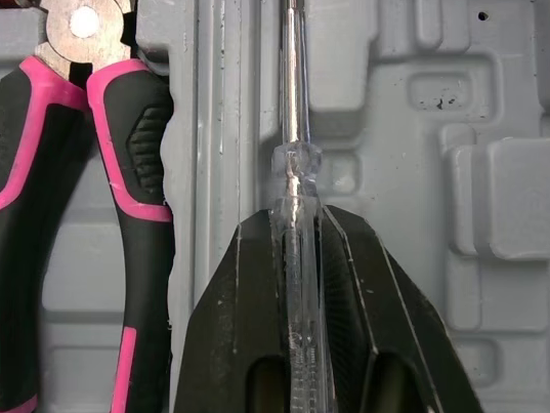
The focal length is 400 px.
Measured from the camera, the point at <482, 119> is 4.1 inches away.
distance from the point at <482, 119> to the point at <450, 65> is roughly 0.7 inches
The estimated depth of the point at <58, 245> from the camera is 4.7 inches.
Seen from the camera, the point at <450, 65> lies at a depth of 4.1 inches.
